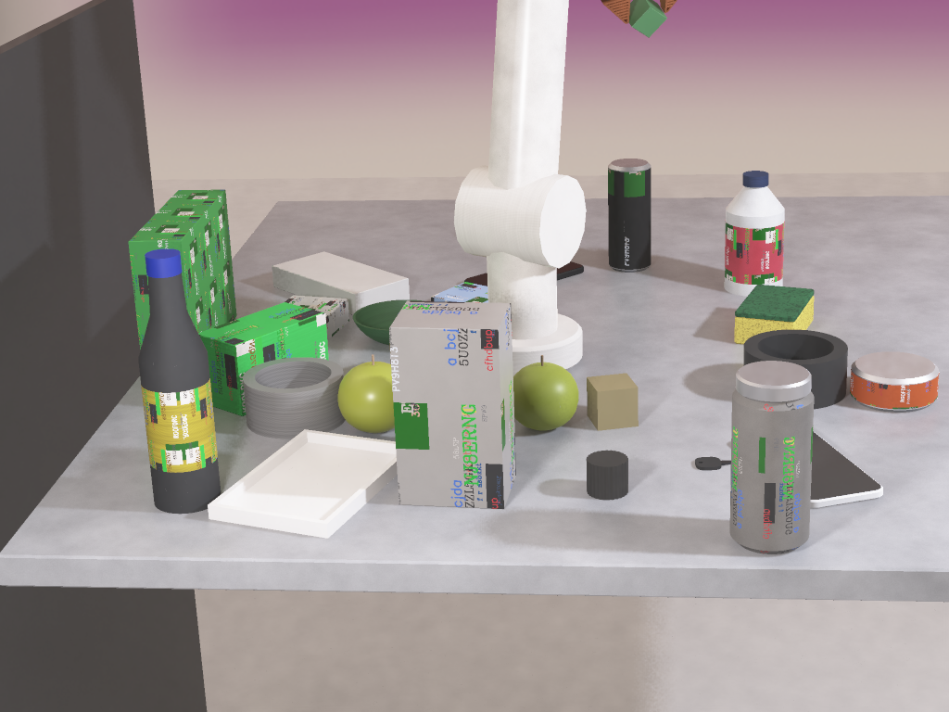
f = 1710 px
<question>Depth of the box at [339, 280] from the viewer, in metres?</question>
<answer>2.05m.</answer>
<question>Tell me by how much the spot at [259, 211] is farther from the camera than the bottle at [753, 236]. In metres, please.</question>
<answer>3.99m.</answer>
<question>Please report the distance between the lens and the spot at [754, 342]. In metres, please.</question>
<answer>1.73m.</answer>
<question>Measure how far the box at [339, 280] and the bottle at [753, 236] are from each other. In metres, please.</question>
<answer>0.49m.</answer>
<question>Find which of the spot at [214, 390] and the cap at [607, 475] lies farther from the camera.</question>
<answer>The spot at [214, 390].</answer>
<question>Looking at this photo, what's the depth of the spot at [582, 176], in metres?</question>
<answer>6.29m.</answer>
